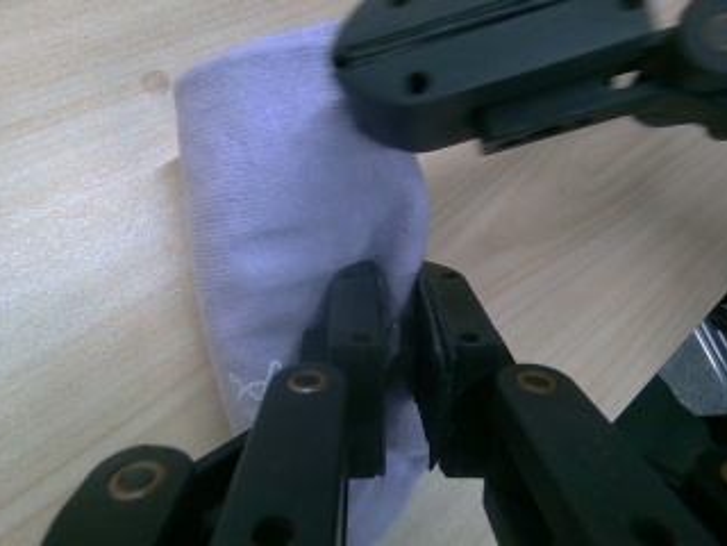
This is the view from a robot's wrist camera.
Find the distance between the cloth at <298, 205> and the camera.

8.0 centimeters

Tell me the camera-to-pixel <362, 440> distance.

7.2 centimeters

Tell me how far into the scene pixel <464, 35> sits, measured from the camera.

6.2 centimeters

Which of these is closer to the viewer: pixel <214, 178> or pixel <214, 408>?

Pixel <214, 178>

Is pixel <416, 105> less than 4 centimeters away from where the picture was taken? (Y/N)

N

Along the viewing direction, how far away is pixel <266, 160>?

7.6 centimeters

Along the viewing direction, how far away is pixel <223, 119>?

7.5 centimeters

